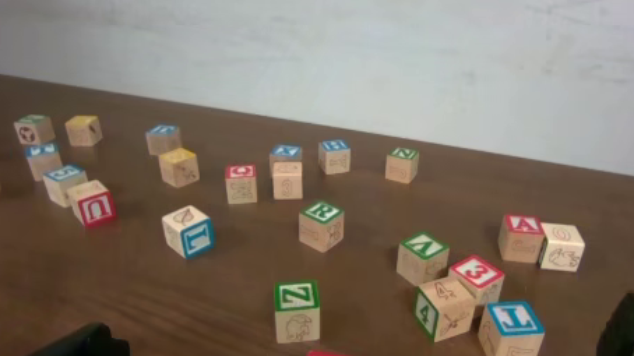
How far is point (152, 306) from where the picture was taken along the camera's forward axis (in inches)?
13.79

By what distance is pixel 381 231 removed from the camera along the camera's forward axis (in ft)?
1.437

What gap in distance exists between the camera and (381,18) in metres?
0.578

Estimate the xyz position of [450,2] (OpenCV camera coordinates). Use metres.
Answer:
(0.161, -0.211, 0.539)

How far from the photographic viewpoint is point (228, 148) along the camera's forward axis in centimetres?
60.2

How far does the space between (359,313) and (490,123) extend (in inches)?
13.95

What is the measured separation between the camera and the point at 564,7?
49.4 centimetres

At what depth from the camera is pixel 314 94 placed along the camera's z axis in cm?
66.0

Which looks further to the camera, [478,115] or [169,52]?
[169,52]

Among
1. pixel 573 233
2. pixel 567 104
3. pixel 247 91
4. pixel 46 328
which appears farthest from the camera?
pixel 247 91

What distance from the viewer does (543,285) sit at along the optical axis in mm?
367

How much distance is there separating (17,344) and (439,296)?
0.965 feet

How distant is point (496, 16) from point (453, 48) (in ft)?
0.201

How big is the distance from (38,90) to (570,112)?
84.7 cm

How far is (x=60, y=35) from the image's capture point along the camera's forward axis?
79.8cm

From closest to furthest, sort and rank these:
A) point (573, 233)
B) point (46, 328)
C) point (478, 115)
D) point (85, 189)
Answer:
point (46, 328), point (573, 233), point (85, 189), point (478, 115)

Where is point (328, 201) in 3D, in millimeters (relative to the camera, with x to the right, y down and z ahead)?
(13, 26, 486)

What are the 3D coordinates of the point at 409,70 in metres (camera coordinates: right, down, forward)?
(0.123, -0.141, 0.592)

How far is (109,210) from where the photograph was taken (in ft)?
1.491

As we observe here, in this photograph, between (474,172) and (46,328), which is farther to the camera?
(474,172)

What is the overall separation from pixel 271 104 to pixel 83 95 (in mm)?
341

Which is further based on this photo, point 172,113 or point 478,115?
point 172,113

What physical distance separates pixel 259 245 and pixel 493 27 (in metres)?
0.375
